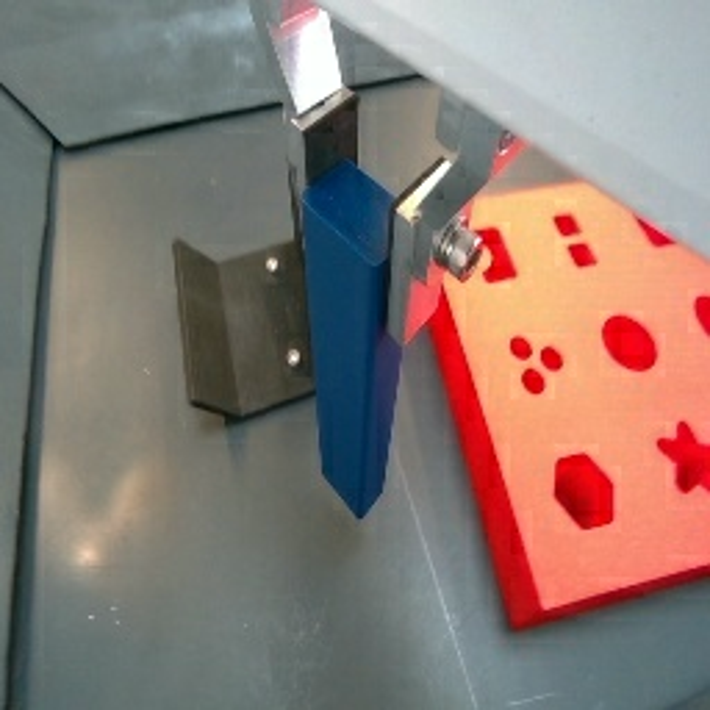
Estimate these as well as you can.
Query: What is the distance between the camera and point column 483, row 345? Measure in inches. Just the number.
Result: 11.3
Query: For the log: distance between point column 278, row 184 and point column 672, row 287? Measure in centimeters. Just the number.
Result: 34.0
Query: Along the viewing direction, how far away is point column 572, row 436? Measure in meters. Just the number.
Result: 0.259
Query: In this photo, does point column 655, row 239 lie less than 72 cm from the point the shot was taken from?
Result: yes
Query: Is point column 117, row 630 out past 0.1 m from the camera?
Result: yes
